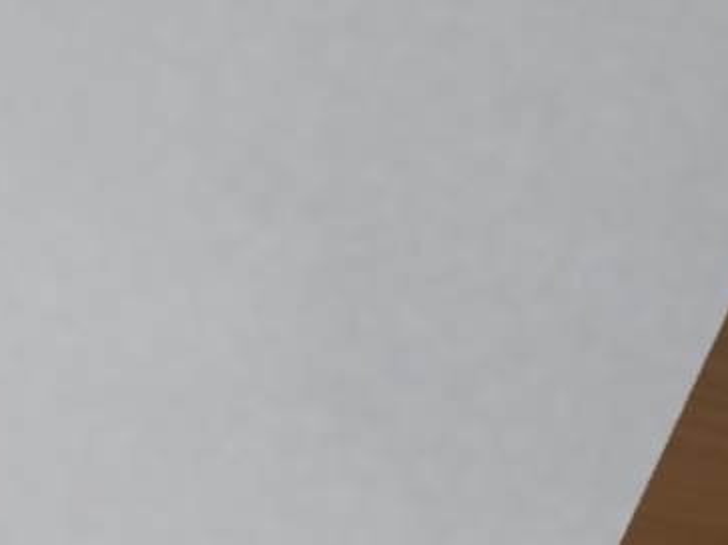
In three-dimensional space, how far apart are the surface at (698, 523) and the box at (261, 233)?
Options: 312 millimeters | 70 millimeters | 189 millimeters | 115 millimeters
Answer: 189 millimeters
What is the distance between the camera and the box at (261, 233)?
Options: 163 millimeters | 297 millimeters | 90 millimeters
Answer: 163 millimeters
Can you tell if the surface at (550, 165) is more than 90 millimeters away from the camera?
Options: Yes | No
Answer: Yes
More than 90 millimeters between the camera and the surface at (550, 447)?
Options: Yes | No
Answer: Yes
